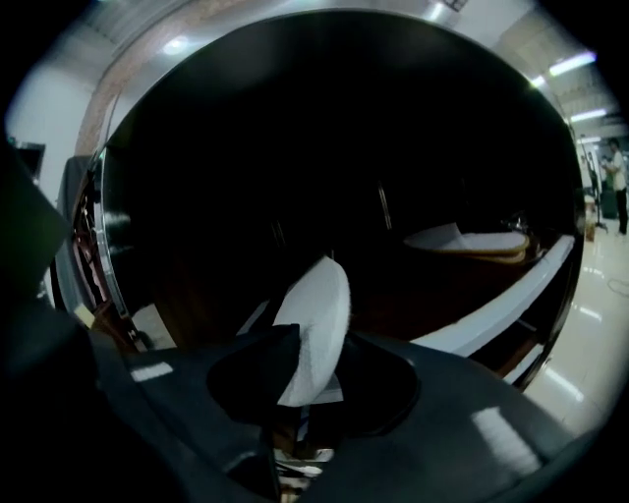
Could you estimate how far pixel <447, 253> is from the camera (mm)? 219mm
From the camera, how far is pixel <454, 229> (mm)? 230mm
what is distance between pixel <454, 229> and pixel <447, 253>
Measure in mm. 61mm
